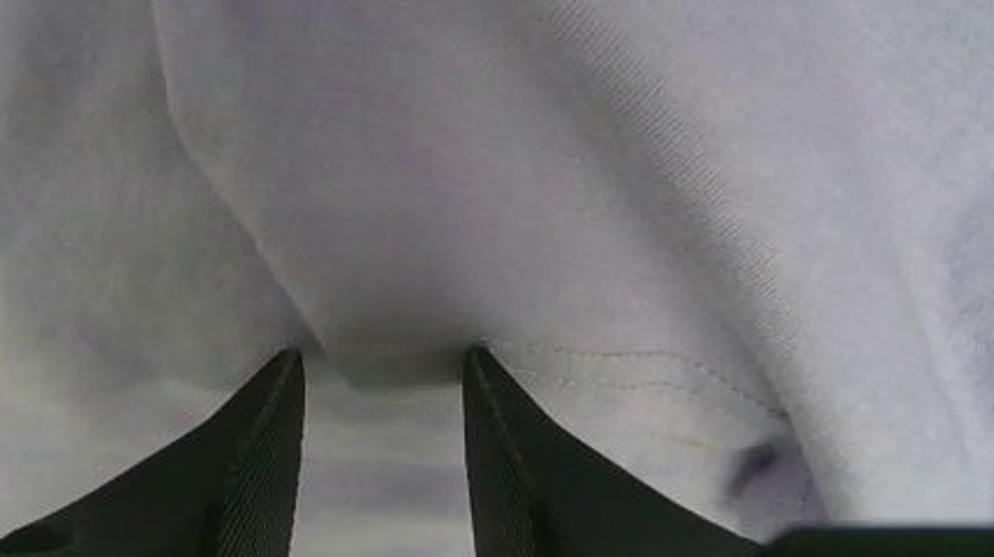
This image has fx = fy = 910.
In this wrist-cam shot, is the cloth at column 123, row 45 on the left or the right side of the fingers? Left
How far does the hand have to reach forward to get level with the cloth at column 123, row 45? 0.017 meters
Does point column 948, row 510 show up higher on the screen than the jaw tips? No
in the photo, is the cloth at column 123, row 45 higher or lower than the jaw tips Higher
